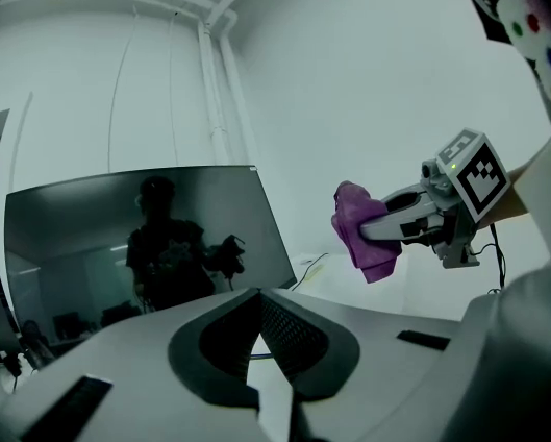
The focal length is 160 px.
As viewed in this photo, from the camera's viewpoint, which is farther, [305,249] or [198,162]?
[305,249]

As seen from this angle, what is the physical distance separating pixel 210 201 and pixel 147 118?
2.225 feet

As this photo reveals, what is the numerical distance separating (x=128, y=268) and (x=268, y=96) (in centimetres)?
123.9

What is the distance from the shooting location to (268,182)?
1.05 m

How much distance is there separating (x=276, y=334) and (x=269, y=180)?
1012 millimetres

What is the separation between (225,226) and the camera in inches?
13.77

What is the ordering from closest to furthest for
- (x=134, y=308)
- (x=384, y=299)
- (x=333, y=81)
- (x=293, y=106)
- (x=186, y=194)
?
(x=134, y=308) < (x=186, y=194) < (x=384, y=299) < (x=333, y=81) < (x=293, y=106)

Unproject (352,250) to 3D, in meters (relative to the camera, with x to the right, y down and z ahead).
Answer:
(0.114, 0.044, 0.221)

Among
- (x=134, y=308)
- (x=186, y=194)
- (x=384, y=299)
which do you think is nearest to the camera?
(x=134, y=308)

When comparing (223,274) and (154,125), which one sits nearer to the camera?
(223,274)

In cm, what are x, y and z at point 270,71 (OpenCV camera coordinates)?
(-1.8, -110.9, 88.5)

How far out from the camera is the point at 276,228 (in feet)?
1.47

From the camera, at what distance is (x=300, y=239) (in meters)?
0.99

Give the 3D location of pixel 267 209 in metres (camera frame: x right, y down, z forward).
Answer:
(-0.024, -0.034, 0.446)

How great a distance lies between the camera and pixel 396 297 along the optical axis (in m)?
0.40

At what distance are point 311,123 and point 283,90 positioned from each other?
346 mm

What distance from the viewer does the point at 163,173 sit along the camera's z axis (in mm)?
280

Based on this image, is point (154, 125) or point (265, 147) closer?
point (154, 125)

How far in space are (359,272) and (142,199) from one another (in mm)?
764

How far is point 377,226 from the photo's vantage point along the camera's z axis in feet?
0.63

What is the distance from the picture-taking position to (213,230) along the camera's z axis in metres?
0.33

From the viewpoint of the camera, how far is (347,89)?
2.197ft

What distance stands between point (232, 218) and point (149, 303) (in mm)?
249
